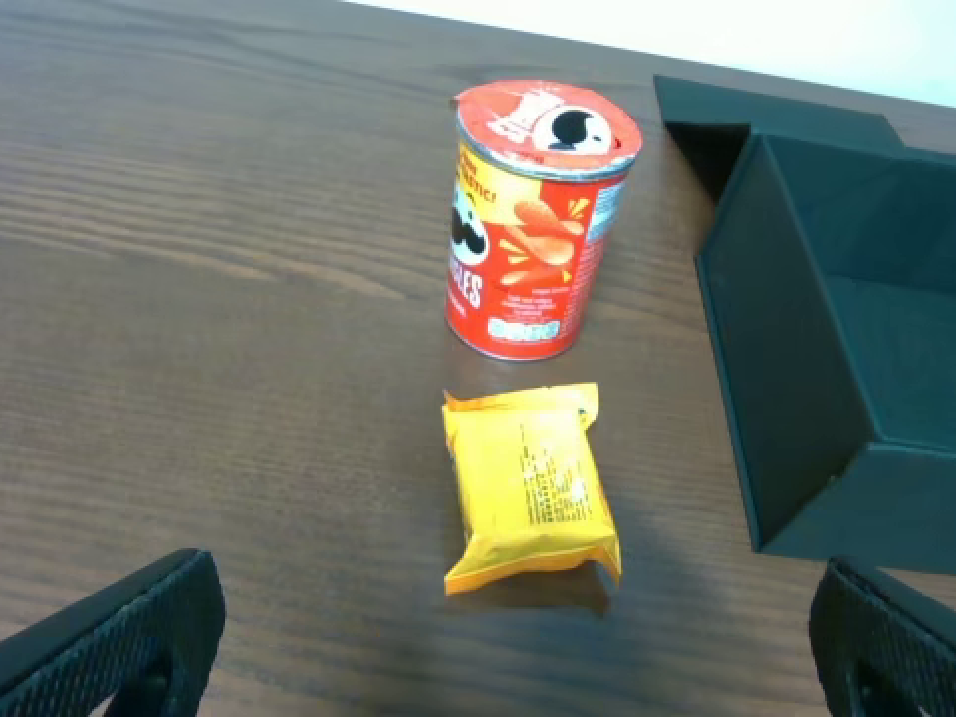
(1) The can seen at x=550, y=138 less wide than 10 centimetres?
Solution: Yes.
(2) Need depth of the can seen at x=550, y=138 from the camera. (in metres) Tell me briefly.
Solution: The can seen at x=550, y=138 has a depth from the camera of 0.24 metres.
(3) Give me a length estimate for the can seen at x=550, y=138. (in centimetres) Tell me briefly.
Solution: Measured along its longest side, the can seen at x=550, y=138 is about 12 centimetres.
